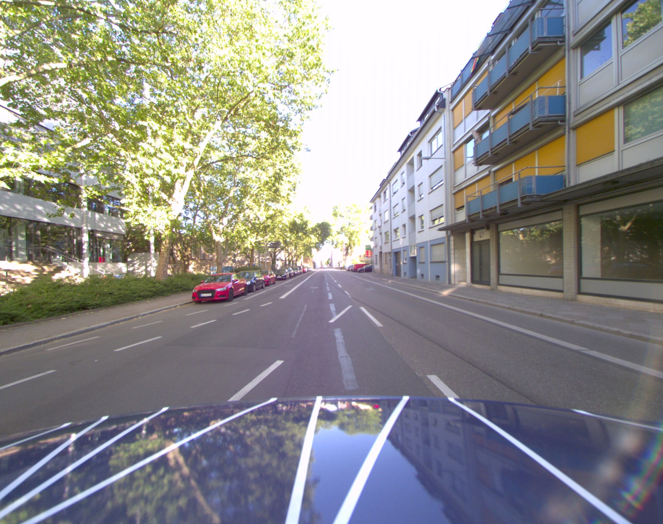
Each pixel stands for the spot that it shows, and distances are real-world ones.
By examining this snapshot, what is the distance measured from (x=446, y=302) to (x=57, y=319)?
14653 millimetres

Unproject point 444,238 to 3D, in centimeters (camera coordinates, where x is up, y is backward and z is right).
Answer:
(162, -1867, 799)

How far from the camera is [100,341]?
6284 millimetres

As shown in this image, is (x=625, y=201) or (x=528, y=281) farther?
(x=528, y=281)

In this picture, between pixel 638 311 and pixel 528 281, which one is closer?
pixel 638 311

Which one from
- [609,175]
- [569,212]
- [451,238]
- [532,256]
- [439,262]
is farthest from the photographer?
[439,262]

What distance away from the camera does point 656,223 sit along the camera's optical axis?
13.5 metres

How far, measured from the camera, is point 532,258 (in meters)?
13.3

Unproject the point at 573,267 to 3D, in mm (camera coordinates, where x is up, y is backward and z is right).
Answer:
(-194, -9333, 8357)

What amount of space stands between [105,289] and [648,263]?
25.9m

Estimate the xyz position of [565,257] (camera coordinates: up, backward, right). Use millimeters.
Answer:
(153, -9551, 8299)

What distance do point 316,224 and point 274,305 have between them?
3740 cm

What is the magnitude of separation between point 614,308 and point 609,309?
14 centimetres

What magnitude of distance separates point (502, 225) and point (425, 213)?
9299mm

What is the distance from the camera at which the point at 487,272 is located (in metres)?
14.1

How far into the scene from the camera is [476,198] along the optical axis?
13.3m

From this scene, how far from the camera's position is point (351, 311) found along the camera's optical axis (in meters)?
9.36

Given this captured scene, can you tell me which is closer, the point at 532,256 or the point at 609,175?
the point at 609,175

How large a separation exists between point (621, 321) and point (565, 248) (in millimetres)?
3498

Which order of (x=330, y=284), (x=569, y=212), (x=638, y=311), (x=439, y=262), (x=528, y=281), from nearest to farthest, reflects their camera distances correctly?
(x=638, y=311) → (x=569, y=212) → (x=528, y=281) → (x=439, y=262) → (x=330, y=284)

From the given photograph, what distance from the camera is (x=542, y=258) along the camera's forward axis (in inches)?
524

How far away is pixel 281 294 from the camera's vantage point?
15.9 meters

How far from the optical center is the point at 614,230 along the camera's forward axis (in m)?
13.4
